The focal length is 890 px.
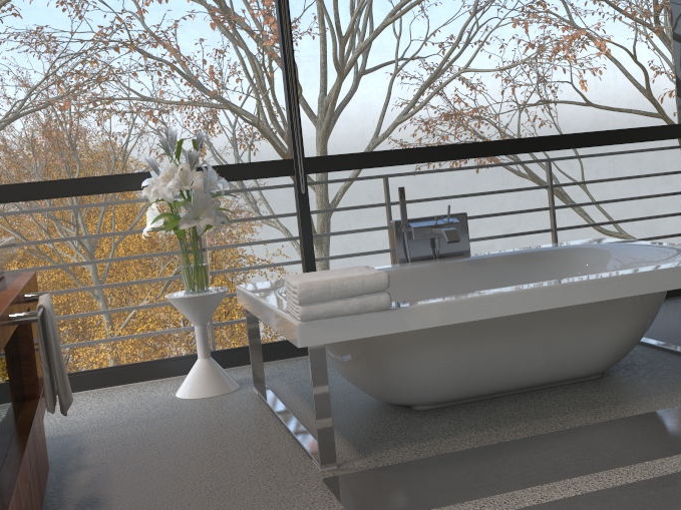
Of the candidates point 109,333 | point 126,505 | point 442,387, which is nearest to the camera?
point 126,505

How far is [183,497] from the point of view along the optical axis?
9.44 ft

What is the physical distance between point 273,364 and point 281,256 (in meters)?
1.57

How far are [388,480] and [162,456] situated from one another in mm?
962

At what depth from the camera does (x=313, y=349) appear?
9.64 feet

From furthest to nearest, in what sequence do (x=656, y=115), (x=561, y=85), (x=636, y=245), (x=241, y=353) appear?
(x=656, y=115) → (x=561, y=85) → (x=241, y=353) → (x=636, y=245)

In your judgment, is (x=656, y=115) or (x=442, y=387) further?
(x=656, y=115)

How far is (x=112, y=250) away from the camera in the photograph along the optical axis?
3730 centimetres

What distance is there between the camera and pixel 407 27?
6.68m

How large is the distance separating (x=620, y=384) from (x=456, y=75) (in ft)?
48.5

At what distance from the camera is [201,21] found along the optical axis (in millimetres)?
6484

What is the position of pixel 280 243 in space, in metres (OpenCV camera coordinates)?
(-0.43, -0.08, 6.38)

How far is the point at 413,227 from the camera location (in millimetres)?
4389

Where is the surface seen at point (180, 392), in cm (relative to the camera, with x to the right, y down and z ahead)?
(-76, 65, 427)

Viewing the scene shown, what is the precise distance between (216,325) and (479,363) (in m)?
4.70

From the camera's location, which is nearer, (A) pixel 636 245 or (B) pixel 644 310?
(B) pixel 644 310

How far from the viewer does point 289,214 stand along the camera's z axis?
25.3 feet

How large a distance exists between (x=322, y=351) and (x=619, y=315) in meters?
1.30

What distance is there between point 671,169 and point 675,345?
3.65m

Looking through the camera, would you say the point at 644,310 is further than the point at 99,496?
Yes

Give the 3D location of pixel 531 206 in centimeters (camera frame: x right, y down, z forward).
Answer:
(148, -37, 685)

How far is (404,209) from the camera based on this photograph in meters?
4.40

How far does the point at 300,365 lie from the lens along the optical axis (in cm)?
469
